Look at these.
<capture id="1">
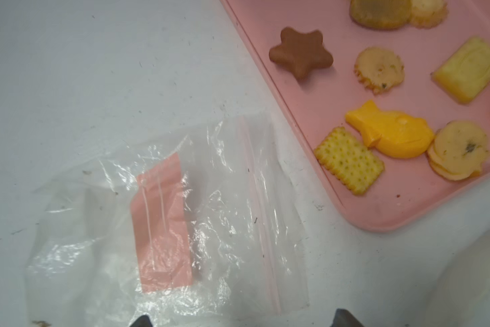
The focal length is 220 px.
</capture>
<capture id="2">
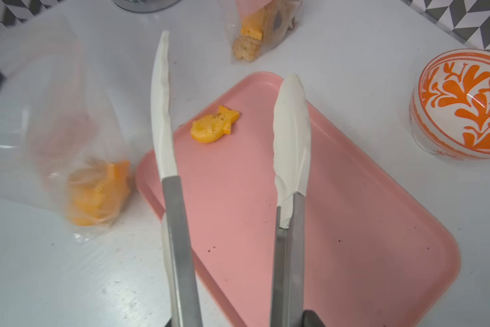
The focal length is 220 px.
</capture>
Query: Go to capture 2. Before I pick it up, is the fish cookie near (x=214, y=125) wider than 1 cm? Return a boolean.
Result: True
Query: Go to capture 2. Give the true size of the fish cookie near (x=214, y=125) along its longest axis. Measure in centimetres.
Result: Approximately 6.8 cm.
